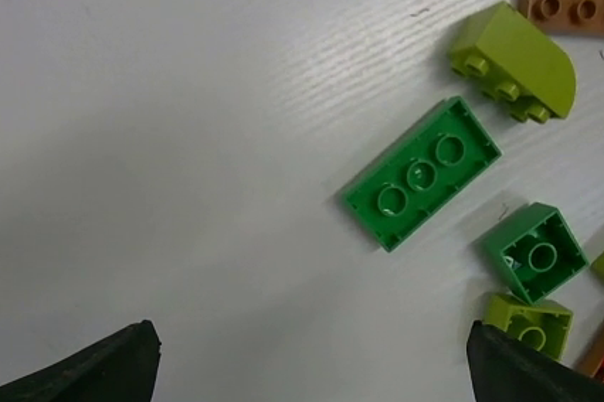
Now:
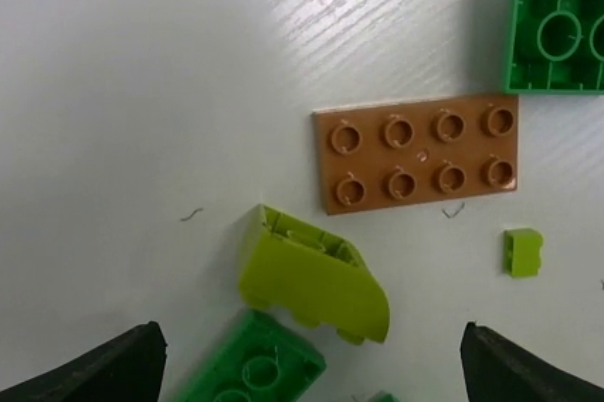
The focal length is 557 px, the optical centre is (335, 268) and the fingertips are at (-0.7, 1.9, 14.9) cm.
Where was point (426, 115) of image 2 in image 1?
out of view
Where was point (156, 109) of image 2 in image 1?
out of view
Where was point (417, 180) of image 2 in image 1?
[598, 7]
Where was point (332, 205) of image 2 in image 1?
[533, 18]
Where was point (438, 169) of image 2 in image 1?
out of view
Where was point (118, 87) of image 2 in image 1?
out of view
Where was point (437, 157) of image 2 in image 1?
out of view
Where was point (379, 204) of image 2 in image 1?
[564, 25]
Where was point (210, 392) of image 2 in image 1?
[405, 163]
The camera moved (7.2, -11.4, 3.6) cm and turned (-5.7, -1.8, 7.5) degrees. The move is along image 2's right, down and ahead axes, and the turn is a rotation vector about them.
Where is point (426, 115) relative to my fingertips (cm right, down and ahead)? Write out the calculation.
Match in image 1: out of view, so can't triangulate
Estimated depth: about 16.8 cm
Right of the camera = (x - centre x) * depth / focal length = (426 - 335) * 16.8 / 557 = 2.7 cm
Down from the camera = (y - centre y) * depth / focal length = (115 - 268) * 16.8 / 557 = -4.6 cm
From the fingertips = (right, down, depth) - fingertips = (2.7, -4.6, 16.8) - (-0.7, 1.9, 14.9) = (3.4, -6.5, 1.9) cm
Between the fingers? no
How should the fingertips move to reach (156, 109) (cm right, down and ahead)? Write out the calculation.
Match in image 1: out of view, so can't triangulate
Estimated depth: about 16.4 cm
Right of the camera = (x - centre x) * depth / focal length = (156 - 335) * 16.4 / 557 = -5.3 cm
Down from the camera = (y - centre y) * depth / focal length = (109 - 268) * 16.4 / 557 = -4.7 cm
From the fingertips = (right, down, depth) - fingertips = (-5.3, -4.7, 16.4) - (-0.7, 1.9, 14.9) = (-4.6, -6.6, 1.5) cm
Between the fingers? no
